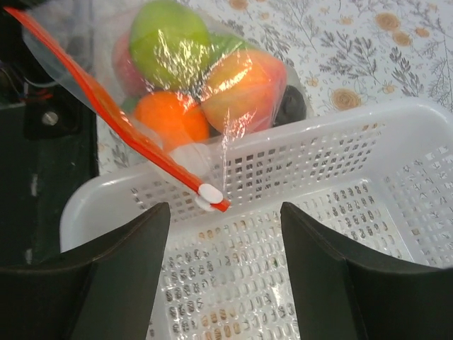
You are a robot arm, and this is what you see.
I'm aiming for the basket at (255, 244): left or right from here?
right
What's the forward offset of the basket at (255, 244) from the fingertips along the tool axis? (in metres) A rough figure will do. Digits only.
0.05
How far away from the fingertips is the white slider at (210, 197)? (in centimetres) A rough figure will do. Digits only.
2
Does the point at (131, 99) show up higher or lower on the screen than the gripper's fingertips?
higher
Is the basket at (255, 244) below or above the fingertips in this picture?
below
